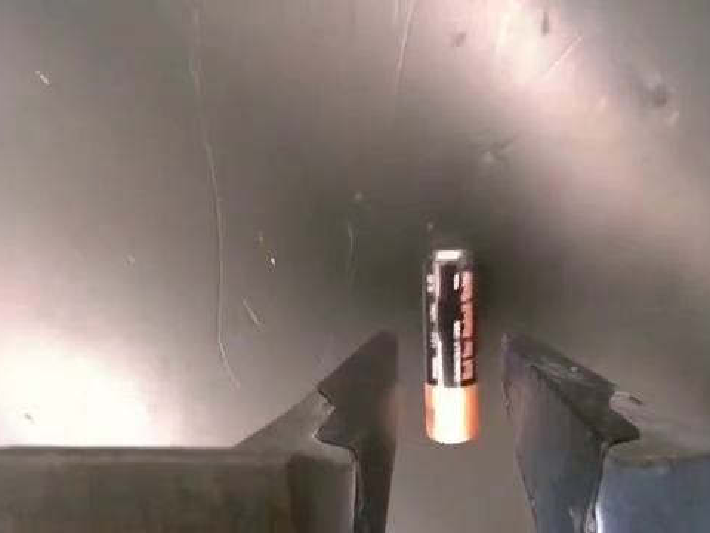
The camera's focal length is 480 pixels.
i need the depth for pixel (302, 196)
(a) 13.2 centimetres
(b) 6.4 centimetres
a
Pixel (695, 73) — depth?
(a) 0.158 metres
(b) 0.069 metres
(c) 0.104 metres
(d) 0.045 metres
c
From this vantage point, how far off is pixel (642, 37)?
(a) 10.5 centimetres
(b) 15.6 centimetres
a
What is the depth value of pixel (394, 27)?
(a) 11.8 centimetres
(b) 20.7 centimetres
a
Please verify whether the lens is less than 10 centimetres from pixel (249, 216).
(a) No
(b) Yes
a
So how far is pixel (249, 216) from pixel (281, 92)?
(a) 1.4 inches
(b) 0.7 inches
a
